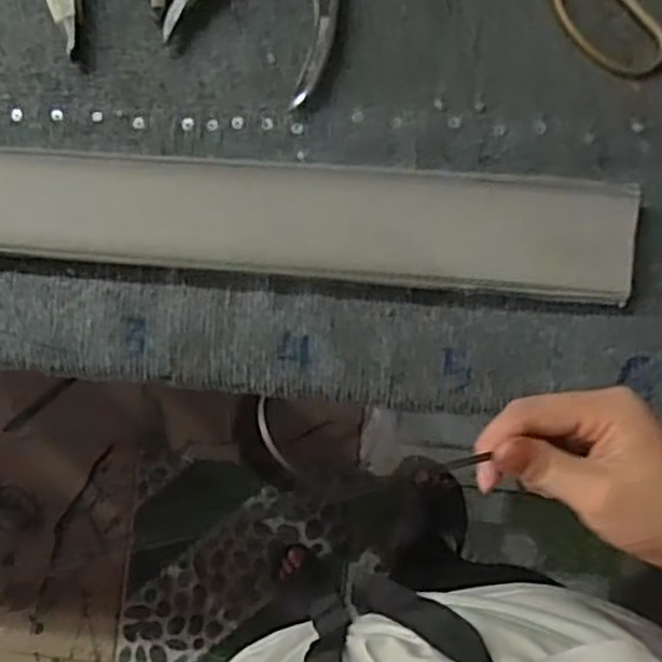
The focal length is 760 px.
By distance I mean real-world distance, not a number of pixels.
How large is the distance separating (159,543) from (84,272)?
940 mm

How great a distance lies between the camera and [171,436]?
1.34 meters

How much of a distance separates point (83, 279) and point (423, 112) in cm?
23.0

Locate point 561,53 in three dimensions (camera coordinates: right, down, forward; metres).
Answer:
(0.130, -0.152, 0.511)

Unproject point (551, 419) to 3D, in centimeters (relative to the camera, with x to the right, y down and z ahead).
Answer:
(10.1, 4.6, 36.8)

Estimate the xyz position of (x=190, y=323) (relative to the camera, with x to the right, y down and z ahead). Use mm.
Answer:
(-88, 0, 473)

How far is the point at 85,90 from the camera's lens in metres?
0.50

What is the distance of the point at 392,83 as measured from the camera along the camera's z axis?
51.0cm

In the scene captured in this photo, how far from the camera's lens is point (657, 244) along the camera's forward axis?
1.594 feet

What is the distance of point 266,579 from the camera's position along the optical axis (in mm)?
1285

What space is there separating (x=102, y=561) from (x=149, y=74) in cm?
101.8

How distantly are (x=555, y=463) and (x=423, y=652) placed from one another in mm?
123

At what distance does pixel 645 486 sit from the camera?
1.150ft

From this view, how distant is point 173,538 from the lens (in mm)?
1307

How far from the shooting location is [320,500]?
1.32m

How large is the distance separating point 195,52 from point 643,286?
0.30 meters

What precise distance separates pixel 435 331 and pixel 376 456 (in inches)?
34.01

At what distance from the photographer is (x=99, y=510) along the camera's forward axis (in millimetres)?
1317
